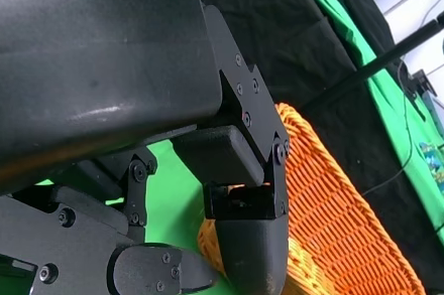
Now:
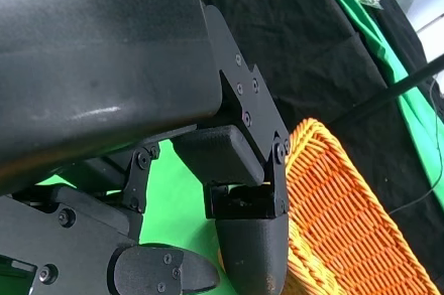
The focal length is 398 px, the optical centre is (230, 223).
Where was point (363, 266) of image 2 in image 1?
[339, 245]
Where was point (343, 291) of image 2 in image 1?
[320, 270]
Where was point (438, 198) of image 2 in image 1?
[409, 177]
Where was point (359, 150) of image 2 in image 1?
[332, 133]
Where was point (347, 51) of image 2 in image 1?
[316, 35]
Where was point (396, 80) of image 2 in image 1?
[364, 62]
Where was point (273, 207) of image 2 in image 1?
moved
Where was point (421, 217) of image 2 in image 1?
[393, 197]
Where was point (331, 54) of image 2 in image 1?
[300, 39]
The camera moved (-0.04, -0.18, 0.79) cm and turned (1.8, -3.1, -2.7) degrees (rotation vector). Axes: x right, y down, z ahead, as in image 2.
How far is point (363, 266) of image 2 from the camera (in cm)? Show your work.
In image 1: (339, 245)
Lens distortion: small
Corrected for the turn = (339, 245) rotated by (-1.8, 3.1, 2.7) degrees = (361, 264)
Disparity in x = 361 − 363 = -2 px, too small to triangulate
Depth by eye ≈ 44.1 cm
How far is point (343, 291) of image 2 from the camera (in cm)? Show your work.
In image 1: (320, 270)
Lens distortion: small
Corrected for the turn = (320, 270) rotated by (-1.8, 3.1, 2.7) degrees = (341, 288)
Disparity in y = 288 − 291 = -3 px, too small to triangulate
Depth by eye ≈ 44.3 cm
